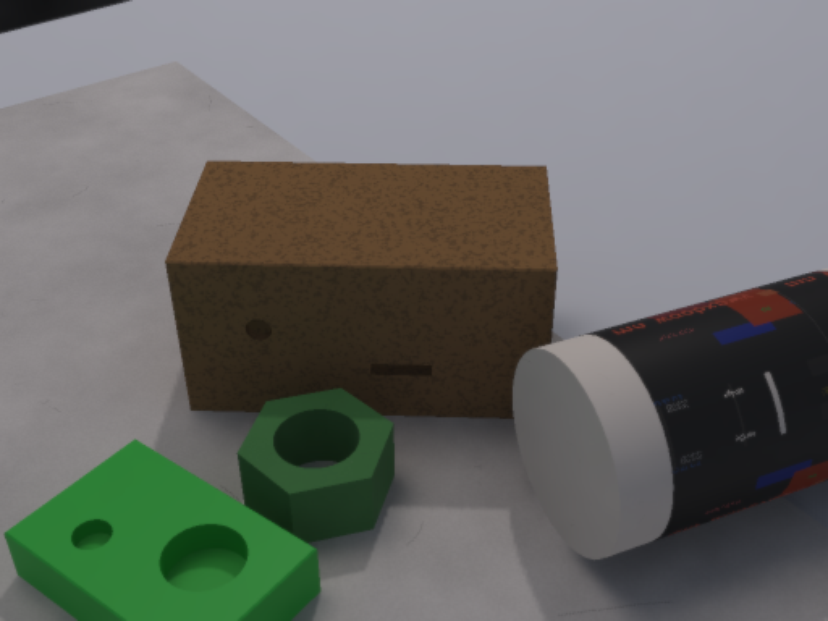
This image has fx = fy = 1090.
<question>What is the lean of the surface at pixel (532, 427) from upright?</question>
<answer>0 deg.</answer>
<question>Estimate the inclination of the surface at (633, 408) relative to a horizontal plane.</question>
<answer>30 deg.</answer>
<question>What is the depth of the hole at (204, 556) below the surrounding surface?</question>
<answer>0.9 cm.</answer>
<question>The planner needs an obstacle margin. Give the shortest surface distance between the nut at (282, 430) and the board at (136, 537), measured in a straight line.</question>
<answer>0.7 cm.</answer>
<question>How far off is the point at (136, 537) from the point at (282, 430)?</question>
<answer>5.2 cm.</answer>
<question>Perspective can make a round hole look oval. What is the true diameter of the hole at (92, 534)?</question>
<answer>1.1 cm.</answer>
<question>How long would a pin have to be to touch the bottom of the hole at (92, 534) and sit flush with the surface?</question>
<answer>0.5 cm.</answer>
